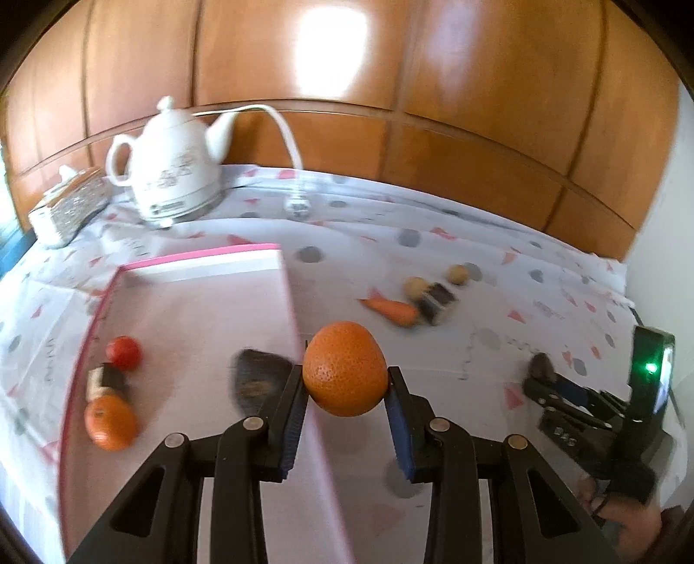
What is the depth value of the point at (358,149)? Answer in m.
0.406

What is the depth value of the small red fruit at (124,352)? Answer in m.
0.149

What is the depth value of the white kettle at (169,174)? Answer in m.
0.272

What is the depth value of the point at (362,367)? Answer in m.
0.102

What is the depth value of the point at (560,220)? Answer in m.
0.430

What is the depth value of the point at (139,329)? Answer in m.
0.190

